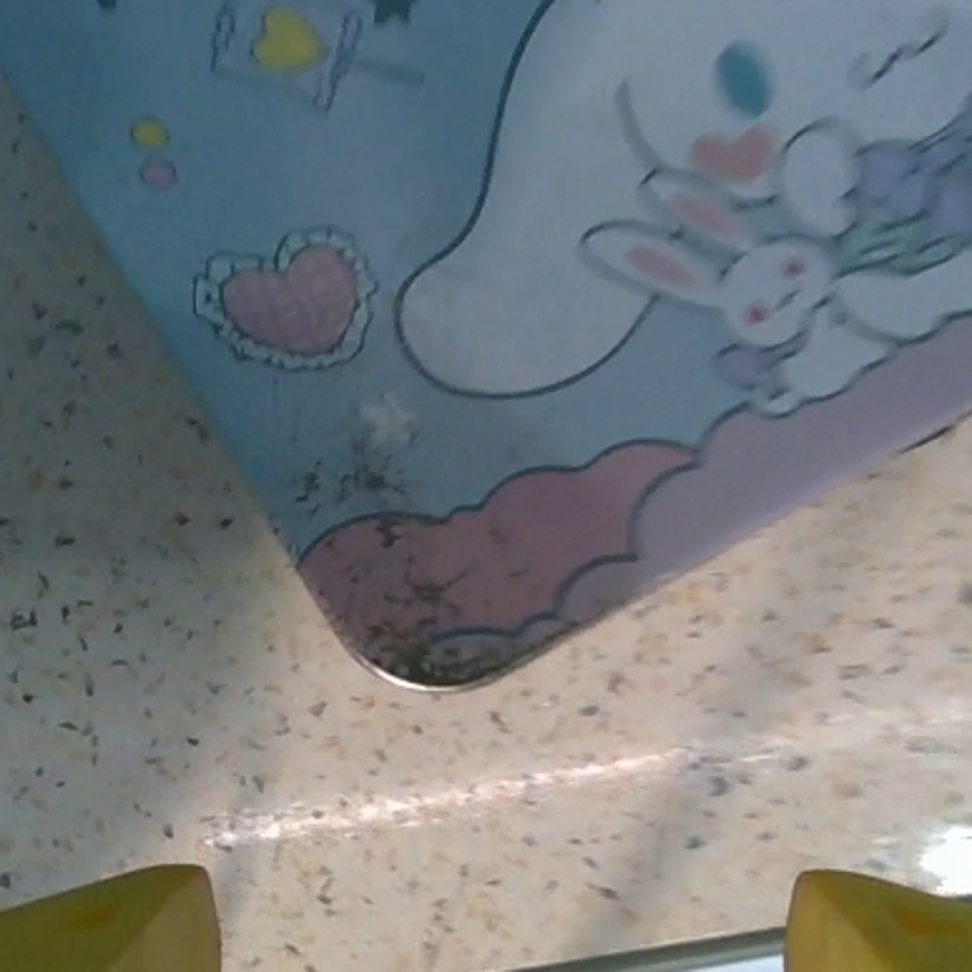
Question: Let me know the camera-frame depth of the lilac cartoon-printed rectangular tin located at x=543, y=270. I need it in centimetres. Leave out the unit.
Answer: 11.1

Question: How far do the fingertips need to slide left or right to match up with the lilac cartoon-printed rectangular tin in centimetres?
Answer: 0.5 right

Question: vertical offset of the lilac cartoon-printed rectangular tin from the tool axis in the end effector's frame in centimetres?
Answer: 5.2 up

